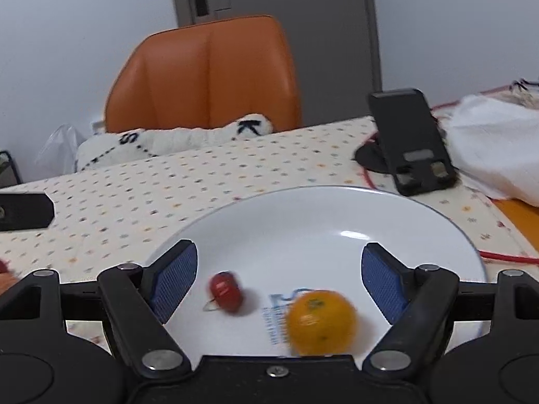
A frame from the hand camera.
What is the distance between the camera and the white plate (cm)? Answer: 27.9 centimeters
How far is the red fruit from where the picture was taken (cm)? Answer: 23.0 centimeters
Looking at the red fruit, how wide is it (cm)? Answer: 2.2 centimeters
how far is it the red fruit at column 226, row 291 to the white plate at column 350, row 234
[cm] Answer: 10.1 centimeters
